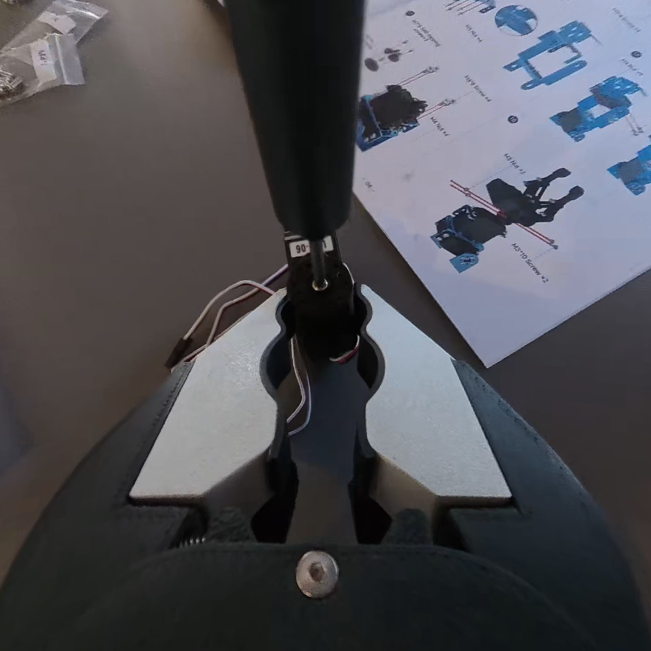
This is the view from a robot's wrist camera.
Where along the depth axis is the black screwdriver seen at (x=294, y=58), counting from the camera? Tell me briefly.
It's roughly 1.7 inches from the lens.

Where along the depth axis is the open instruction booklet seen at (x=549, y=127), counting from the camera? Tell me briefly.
It's roughly 7.3 inches from the lens.

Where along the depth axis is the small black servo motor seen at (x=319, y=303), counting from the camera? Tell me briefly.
It's roughly 4.5 inches from the lens.

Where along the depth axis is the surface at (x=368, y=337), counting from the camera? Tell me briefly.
It's roughly 4.1 inches from the lens.

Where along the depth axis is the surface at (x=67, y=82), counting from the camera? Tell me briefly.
It's roughly 8.7 inches from the lens.

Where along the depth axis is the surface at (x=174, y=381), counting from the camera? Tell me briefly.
It's roughly 3.5 inches from the lens.

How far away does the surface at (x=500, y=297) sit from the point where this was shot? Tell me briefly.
6.2 inches, roughly.

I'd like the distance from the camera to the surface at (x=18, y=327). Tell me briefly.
6.7 inches.

